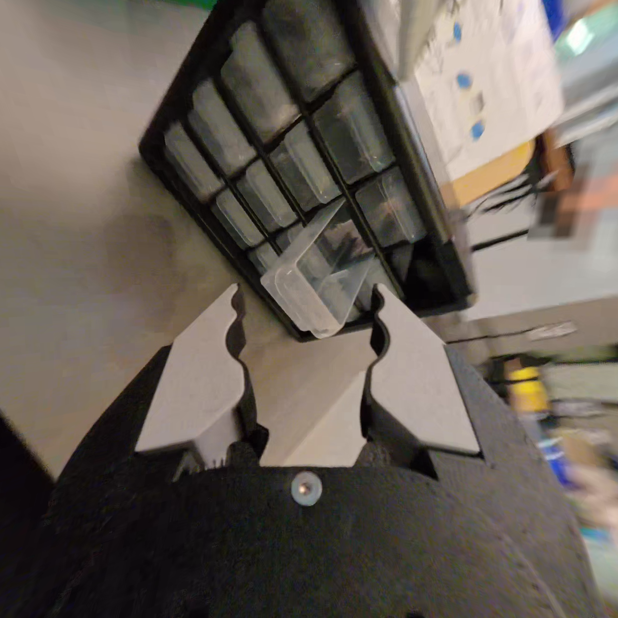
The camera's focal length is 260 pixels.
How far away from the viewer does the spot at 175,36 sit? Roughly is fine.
31 cm.
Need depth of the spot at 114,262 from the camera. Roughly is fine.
21 cm.
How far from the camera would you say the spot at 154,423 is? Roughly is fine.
6 cm.
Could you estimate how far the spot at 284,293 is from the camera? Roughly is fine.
16 cm.
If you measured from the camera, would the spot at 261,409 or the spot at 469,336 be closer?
The spot at 261,409.
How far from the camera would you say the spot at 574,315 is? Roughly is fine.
433 cm.
